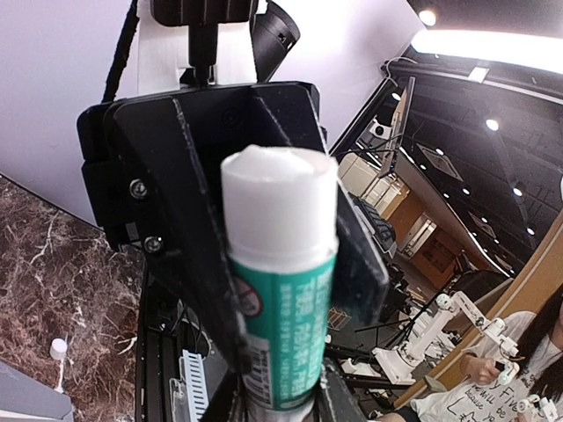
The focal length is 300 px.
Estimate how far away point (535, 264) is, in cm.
164.3
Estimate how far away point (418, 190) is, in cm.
532.9
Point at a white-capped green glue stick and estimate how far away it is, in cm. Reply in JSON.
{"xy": [280, 191], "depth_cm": 4.7}
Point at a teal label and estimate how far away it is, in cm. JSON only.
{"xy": [284, 305], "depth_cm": 5.5}
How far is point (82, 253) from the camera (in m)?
0.520
